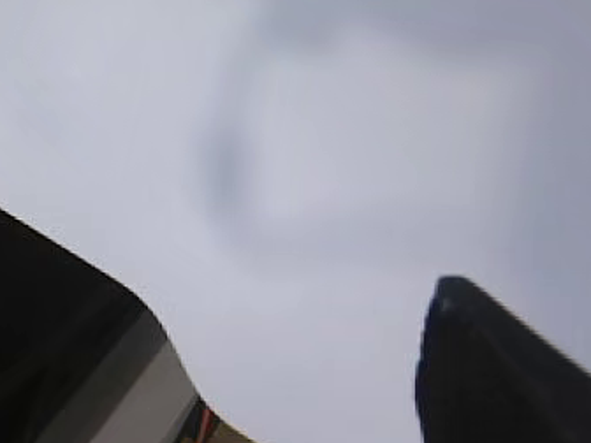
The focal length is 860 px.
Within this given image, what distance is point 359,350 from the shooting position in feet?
1.057

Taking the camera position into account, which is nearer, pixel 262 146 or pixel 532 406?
pixel 532 406

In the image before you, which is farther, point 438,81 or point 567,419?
point 438,81

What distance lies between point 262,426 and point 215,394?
0.068 feet

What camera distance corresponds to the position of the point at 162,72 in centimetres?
30.3

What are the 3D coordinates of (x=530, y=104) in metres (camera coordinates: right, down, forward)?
(0.078, -0.040, 0.297)

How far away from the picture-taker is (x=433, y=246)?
311 millimetres

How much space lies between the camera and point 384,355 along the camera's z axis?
32.2 cm

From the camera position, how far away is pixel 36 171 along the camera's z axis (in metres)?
0.315

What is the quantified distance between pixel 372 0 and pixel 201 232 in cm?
10.3

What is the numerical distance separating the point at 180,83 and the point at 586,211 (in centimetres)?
14.5

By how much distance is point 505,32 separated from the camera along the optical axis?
29.2 cm

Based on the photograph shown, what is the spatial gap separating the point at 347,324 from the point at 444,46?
0.104 m

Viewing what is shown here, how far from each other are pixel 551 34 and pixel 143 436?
1.972 ft

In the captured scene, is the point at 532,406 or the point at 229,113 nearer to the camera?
the point at 532,406

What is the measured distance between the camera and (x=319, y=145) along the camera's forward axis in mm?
305

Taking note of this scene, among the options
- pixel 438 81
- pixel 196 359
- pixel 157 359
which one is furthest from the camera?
pixel 157 359

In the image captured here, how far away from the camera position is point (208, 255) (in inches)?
12.51

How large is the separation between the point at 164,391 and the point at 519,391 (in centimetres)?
75.5

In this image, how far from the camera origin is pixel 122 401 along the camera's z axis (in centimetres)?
75.9

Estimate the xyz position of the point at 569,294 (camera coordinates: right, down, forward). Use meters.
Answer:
(0.092, 0.024, 0.312)

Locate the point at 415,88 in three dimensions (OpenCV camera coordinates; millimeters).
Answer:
(41, -46, 299)

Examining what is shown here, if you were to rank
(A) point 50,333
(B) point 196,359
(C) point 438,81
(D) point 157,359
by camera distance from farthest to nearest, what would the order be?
(D) point 157,359, (A) point 50,333, (B) point 196,359, (C) point 438,81
